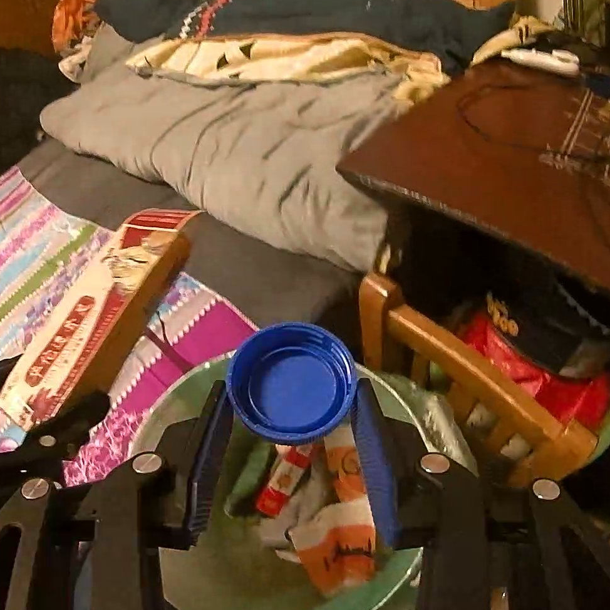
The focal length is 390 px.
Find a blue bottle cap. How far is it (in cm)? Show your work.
Position in the image: (292, 382)
Opposite edges: (243, 423), (342, 342)
Size in the image = sqrt((342 - 243)^2 + (423 - 342)^2) = 128 px
Actual size: about 4.1 cm
Distance from the camera = focal length * actual size / size in the image = 390 * 4.1 / 128 = 12.5 cm
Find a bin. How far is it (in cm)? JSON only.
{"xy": [198, 586], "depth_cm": 24.0}
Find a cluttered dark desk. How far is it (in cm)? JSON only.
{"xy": [543, 179], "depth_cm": 31.8}
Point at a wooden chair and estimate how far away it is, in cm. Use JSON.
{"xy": [468, 379], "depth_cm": 29.7}
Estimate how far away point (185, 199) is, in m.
0.627
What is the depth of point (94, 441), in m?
0.358
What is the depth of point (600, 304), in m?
0.370
